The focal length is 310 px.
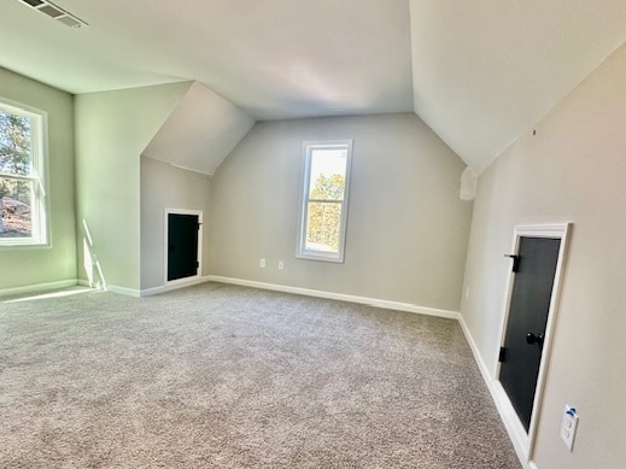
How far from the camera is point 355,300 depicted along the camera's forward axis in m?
4.43

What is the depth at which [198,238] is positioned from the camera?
4962mm

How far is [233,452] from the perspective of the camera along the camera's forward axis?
4.65 feet

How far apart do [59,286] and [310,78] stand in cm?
433

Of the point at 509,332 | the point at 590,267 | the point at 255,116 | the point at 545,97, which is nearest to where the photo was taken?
the point at 590,267

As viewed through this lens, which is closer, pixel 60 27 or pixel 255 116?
pixel 60 27

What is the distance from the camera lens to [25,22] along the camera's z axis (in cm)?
259

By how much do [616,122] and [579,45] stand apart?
1.23 feet

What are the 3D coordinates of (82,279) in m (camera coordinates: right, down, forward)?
(-3.45, 0.68, 4.39)

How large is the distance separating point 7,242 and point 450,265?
5576 millimetres

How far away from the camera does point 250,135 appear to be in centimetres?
494

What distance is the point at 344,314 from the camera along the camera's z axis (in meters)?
3.83

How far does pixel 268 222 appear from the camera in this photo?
4865mm

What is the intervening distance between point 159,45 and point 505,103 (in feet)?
9.28

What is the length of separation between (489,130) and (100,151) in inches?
179

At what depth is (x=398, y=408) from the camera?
1.91 m

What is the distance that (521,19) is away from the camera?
1433 millimetres

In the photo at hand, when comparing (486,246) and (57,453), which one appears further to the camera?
(486,246)

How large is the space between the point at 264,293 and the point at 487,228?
3027 millimetres

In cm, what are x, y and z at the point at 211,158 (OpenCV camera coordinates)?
(-159, -115, 481)

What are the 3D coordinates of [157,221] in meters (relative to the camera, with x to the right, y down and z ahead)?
(-2.17, -0.16, 4.19)

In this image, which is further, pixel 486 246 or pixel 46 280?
pixel 46 280

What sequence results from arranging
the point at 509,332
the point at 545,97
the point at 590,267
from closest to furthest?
1. the point at 590,267
2. the point at 545,97
3. the point at 509,332
